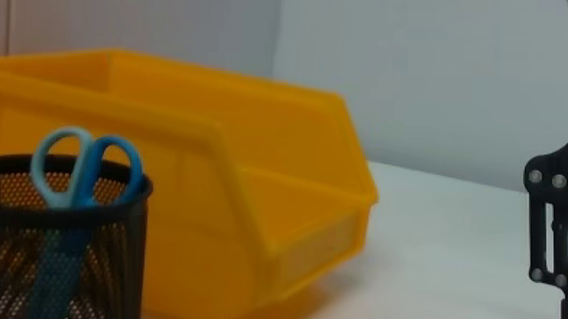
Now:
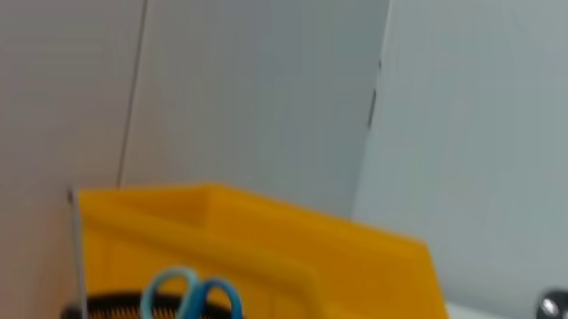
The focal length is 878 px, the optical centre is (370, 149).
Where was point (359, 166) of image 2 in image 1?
[271, 29]
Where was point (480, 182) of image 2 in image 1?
[396, 37]
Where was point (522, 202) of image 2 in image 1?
[439, 54]
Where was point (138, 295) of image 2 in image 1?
[27, 157]
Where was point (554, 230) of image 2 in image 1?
[472, 80]
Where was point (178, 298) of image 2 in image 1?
[72, 158]
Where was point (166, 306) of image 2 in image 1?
[62, 169]
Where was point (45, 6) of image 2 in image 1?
out of view
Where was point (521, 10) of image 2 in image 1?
out of view
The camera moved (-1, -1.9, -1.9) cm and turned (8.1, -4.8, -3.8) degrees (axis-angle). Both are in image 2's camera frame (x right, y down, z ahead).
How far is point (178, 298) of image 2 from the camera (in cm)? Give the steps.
Same point in image 1: (72, 158)
Lens distortion: small
With the camera's turn undone = (72, 158) rotated by (-8.1, 4.8, 3.8) degrees = (145, 264)
Shift in y = 264 - 298 = -34 px
Pixels from centre = 264 - 149 = 115 px
Depth = (focal length * move down - pixels from centre * move ahead) / shift = (878 * (-1.9) - 115 * (-1.9)) / (-34) = (-1668.2 - (-218.5)) / (-34) = -1449.7 / (-34) = 42.6 cm
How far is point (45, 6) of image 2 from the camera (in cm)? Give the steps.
Same point in image 1: out of view, so can't triangulate
Depth by eye ≈ 52.3 cm
